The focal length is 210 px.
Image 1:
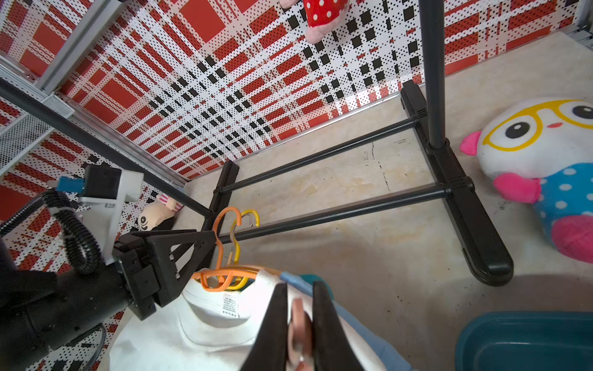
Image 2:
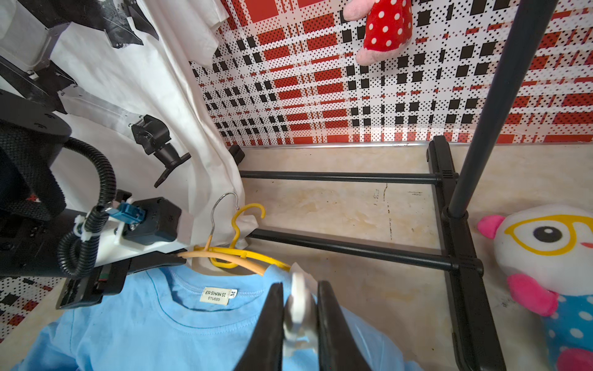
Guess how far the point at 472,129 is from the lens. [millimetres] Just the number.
481

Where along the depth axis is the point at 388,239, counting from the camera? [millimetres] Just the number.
370

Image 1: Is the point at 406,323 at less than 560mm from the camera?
Yes

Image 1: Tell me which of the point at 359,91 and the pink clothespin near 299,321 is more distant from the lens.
point at 359,91

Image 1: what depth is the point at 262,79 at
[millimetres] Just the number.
562

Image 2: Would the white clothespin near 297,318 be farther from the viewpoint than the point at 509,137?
No

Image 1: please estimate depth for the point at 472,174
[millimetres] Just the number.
327

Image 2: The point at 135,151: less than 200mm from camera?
No

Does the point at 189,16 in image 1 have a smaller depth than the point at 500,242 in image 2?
No

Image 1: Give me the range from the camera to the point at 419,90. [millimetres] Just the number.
437

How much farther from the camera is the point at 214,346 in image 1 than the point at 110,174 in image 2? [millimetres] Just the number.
80

